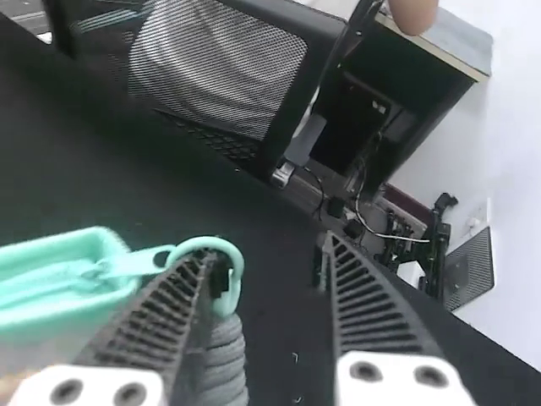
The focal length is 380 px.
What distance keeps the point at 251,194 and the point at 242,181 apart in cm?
2.0

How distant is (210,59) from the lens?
52.5 centimetres

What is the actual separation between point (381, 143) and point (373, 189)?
18.1 cm

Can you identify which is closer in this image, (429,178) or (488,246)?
(488,246)

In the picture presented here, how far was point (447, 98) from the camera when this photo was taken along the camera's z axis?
45.60 inches

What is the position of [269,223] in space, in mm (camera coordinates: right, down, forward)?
(6, 29, 421)

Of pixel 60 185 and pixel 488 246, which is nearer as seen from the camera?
pixel 60 185

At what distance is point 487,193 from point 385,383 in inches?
49.84

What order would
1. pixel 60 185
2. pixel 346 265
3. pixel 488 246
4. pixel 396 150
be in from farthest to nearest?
1. pixel 396 150
2. pixel 488 246
3. pixel 60 185
4. pixel 346 265

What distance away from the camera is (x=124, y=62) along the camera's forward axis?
0.597 meters

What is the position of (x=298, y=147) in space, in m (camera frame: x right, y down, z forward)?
(0.064, -0.092, 0.706)

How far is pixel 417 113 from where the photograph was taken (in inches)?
48.06

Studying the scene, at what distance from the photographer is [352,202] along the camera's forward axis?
1.341 meters

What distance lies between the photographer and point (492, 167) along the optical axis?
1.214m

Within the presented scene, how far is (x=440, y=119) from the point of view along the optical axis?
1.219m

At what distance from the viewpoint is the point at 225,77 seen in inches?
21.20

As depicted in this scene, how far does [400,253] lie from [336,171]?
1.300ft

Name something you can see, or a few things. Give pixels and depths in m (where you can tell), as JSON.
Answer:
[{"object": "dark desk", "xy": [406, 101], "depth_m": 1.205}, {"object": "mesh-backed chair", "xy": [219, 68]}]
